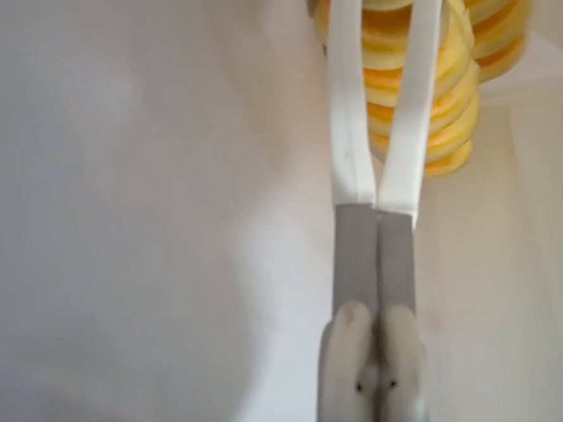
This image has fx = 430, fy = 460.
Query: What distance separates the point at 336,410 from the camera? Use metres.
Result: Around 0.065 metres.
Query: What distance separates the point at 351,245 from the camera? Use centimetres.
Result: Around 7.9 centimetres.
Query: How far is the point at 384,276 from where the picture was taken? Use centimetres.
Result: Around 7.8 centimetres.
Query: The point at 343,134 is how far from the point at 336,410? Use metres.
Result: Around 0.047 metres.
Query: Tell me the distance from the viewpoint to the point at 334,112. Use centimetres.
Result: Around 8.6 centimetres.
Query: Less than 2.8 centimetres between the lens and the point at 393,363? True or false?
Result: False.
